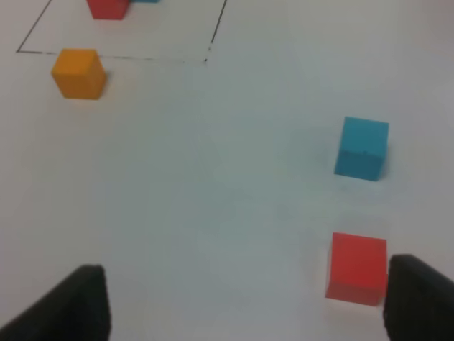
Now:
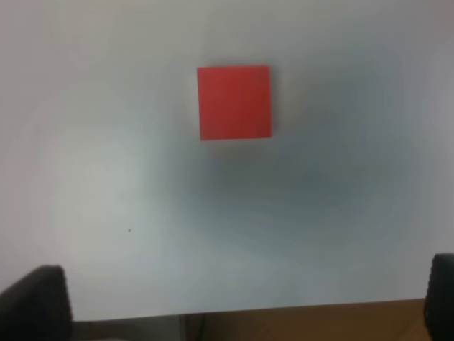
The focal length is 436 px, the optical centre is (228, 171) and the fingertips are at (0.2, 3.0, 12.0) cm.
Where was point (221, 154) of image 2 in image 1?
[338, 316]
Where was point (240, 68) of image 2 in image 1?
[364, 237]
